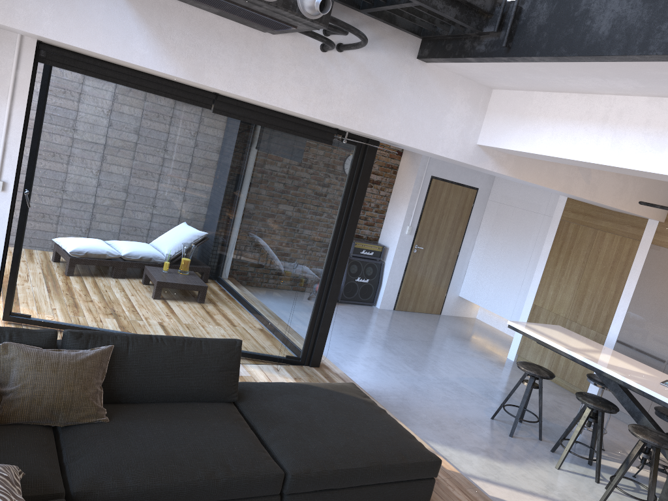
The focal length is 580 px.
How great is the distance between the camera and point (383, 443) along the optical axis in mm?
3237

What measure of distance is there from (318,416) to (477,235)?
663 centimetres

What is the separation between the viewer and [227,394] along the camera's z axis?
325 centimetres

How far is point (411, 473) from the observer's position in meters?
3.17

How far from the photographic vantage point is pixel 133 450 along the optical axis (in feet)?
8.36

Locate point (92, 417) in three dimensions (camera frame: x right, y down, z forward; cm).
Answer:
(-112, 74, 269)

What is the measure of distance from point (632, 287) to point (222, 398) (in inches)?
207

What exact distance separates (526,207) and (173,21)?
6567 mm

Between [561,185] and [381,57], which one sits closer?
[381,57]

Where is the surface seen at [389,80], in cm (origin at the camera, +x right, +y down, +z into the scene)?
(40, -128, 413)

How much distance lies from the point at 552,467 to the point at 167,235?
3725mm

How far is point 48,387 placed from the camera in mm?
2581

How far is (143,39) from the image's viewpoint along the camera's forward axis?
10.7 ft

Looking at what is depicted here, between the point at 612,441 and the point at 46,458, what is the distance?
5.37 meters

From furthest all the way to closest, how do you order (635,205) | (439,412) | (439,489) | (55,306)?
(635,205) → (439,412) → (55,306) → (439,489)

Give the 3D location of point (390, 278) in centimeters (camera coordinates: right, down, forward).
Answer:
(85, 29, 873)

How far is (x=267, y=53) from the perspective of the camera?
11.9 ft

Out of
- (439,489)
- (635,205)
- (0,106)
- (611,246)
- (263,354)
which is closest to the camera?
(0,106)

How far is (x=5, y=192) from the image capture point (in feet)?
11.4

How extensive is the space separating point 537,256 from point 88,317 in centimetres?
619

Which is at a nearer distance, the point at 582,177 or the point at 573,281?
the point at 582,177

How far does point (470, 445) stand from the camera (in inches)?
192

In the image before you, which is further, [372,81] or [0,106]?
[372,81]
